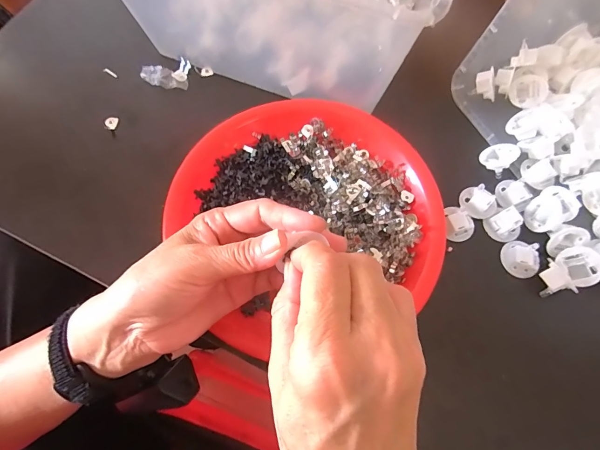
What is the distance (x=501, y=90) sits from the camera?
0.36 meters

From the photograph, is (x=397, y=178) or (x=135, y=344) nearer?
(x=135, y=344)

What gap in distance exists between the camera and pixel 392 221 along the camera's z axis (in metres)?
0.30

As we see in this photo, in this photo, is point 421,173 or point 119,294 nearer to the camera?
point 119,294

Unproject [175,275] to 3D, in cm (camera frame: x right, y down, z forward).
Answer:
(-7.0, 2.8, 19.7)

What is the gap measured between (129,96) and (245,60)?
0.424 ft

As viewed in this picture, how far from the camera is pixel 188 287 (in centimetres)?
19.8

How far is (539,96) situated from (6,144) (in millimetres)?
542

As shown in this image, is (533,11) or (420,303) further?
(533,11)

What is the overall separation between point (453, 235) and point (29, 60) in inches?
18.66

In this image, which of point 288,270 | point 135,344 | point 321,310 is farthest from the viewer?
point 135,344

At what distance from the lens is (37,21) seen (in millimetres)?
391

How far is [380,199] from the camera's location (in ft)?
1.01

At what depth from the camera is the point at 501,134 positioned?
0.35 m

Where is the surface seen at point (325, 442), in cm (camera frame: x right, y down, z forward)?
(1.0, 8.3, 13.4)

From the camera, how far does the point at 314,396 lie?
0.428ft

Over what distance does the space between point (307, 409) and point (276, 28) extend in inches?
14.24

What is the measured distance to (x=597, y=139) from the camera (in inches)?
12.45

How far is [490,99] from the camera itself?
1.183 ft

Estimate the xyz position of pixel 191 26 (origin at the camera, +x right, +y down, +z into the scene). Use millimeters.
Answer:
(-115, -211, 375)

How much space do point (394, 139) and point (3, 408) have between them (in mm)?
378

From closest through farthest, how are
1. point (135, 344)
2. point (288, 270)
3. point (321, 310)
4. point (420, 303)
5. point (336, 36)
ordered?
1. point (321, 310)
2. point (288, 270)
3. point (135, 344)
4. point (420, 303)
5. point (336, 36)

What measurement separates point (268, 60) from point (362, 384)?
0.34 m
